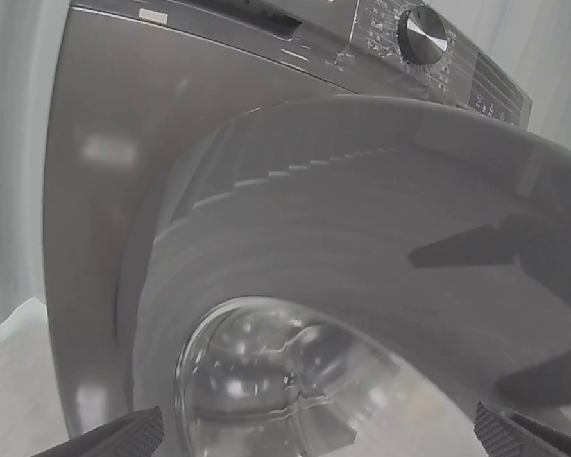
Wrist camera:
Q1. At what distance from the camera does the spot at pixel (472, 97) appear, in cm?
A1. Looks like 36.1 cm.

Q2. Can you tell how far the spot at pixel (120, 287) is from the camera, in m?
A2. 0.288 m from the camera.

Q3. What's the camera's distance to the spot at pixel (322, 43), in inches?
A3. Somewhere near 10.4 in.

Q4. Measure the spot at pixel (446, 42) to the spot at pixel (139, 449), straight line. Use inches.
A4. I'd say 16.8 in.

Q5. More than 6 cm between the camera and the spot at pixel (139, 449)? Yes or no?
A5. yes

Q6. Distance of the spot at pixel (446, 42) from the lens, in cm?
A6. Close to 32.1 cm.

